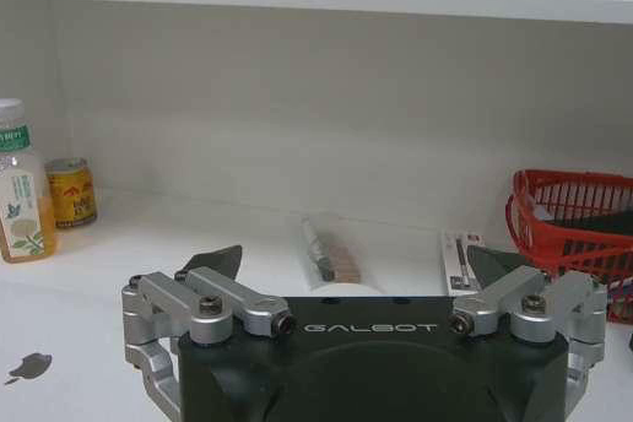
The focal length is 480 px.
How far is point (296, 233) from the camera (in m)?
0.71
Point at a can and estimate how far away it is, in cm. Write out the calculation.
Location: (71, 180)
Edges: (66, 159), (78, 225)
Size in the image = √((78 − 66)² + (225 − 159)²) = 67 px
True size ≈ 9.7 cm
Depth = focal length × true size ÷ size in the image = 480 × 9.7 ÷ 67 = 69.5 cm
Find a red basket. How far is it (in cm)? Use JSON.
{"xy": [618, 260], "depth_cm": 49.5}
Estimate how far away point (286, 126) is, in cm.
72.5
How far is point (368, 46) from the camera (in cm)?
66.0
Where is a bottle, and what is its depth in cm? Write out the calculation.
Location: (19, 185)
Edges: (8, 99), (30, 261)
Size in the image = √((30 − 8)² + (261 − 99)²) = 163 px
True size ≈ 20.7 cm
Depth = focal length × true size ÷ size in the image = 480 × 20.7 ÷ 163 = 61.0 cm
